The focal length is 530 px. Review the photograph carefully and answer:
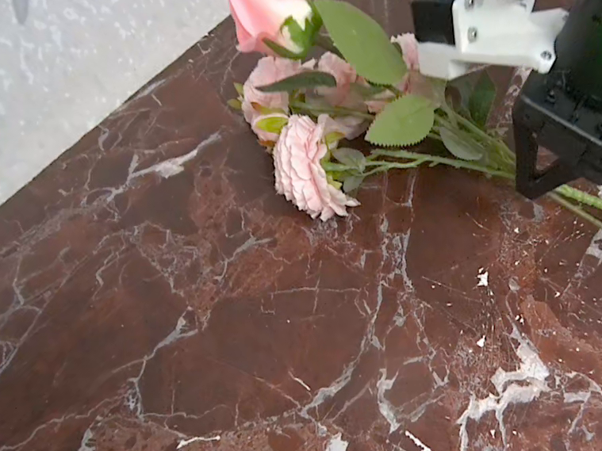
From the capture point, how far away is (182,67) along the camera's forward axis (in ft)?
2.00

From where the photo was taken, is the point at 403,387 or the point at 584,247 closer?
the point at 403,387

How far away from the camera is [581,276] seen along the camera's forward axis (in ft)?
1.18

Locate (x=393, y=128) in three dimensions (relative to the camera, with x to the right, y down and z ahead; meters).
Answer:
(0.064, -0.060, 0.358)

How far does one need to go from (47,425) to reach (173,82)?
334 mm

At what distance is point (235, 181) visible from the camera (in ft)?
1.62

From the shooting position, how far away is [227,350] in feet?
1.28

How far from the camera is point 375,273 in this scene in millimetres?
401

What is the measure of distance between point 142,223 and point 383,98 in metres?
0.22

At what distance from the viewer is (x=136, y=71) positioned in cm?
61.3

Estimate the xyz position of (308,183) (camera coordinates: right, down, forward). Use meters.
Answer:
(0.010, -0.028, 0.409)

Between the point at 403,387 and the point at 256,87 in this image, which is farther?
the point at 256,87

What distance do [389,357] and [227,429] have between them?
0.12m

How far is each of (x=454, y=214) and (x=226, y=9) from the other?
39.2 centimetres

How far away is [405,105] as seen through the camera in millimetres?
363

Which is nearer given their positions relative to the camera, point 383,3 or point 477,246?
point 477,246

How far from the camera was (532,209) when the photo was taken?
1.331ft
